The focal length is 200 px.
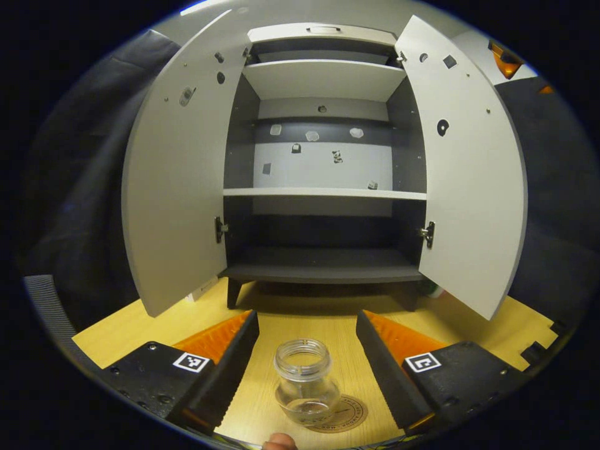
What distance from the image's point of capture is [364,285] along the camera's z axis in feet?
1.989

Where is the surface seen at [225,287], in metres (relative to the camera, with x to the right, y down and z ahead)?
(-0.255, 0.237, 0.613)

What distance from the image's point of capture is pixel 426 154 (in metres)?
0.355

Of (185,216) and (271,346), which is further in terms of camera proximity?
(271,346)

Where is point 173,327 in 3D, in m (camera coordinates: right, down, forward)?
(-0.324, 0.288, 0.365)

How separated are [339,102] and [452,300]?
857 millimetres

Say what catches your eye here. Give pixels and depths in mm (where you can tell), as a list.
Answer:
- round coaster [345,414]
- wooden table [340,325]: 413 mm

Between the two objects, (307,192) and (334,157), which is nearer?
(307,192)

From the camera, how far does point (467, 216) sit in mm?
240

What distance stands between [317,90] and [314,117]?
123mm

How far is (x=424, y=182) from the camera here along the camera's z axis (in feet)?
1.315

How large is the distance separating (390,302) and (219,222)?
0.510 m

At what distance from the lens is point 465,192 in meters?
0.240

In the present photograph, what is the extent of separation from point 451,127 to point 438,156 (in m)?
0.081

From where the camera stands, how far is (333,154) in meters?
0.638

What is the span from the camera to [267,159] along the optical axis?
658 millimetres

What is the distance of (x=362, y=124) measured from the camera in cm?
61.0

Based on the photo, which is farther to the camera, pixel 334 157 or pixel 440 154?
pixel 334 157
